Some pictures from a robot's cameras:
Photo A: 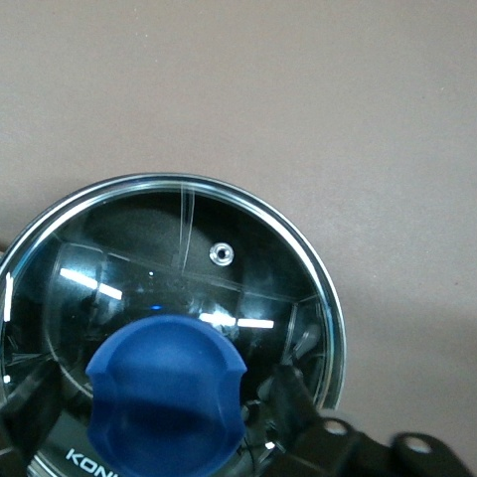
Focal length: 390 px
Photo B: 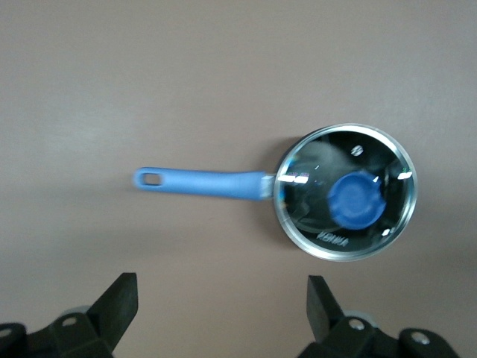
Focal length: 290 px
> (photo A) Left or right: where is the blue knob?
left
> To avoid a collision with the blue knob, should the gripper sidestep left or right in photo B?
left
